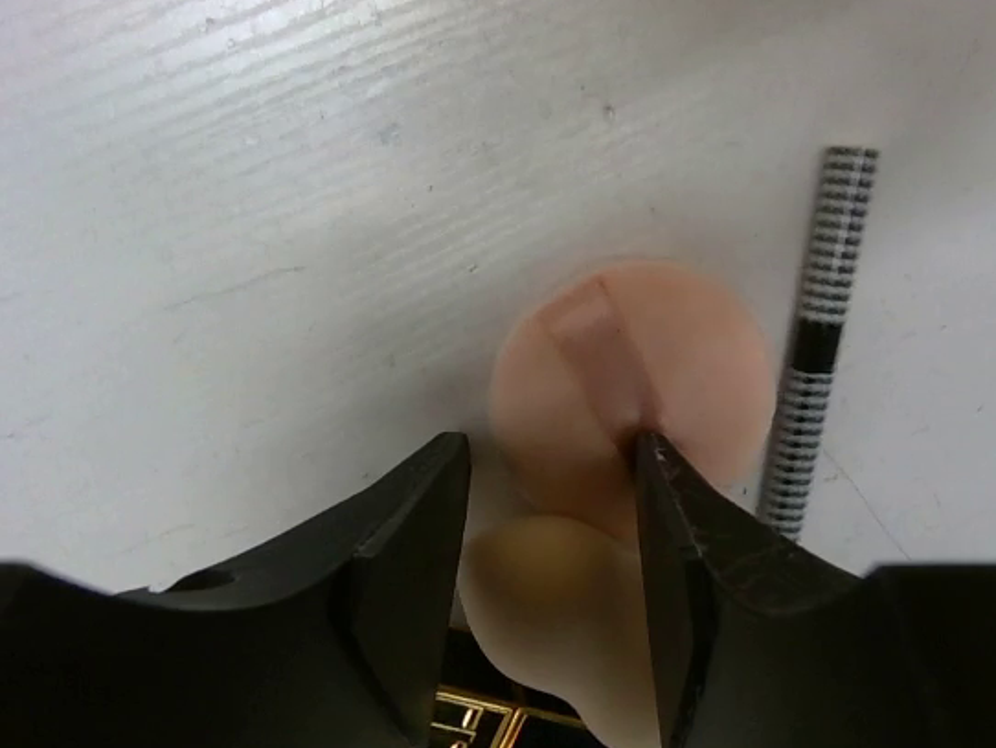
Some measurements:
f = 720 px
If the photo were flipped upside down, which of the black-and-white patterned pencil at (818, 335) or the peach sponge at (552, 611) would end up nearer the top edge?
the peach sponge

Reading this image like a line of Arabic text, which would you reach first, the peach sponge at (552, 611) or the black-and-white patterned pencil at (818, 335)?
the black-and-white patterned pencil

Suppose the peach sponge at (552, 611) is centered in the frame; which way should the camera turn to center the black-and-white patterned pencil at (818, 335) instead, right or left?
right

